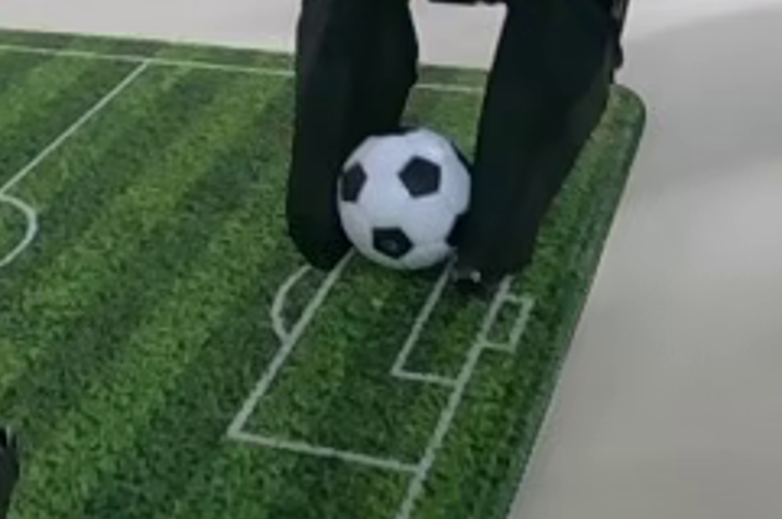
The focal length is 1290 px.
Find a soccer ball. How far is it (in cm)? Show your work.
Position in the image: (407, 176)
Edge pixels: (403, 131), (403, 270)
Apparent size = 270 - 131 = 139 px
Actual size ≈ 2.3 cm
Distance = focal length * actual size / apparent size = 1290 * 2.3 / 139 = 21.3 cm
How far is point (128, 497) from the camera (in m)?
0.178
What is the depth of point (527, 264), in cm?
20.5
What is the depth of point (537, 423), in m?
0.190
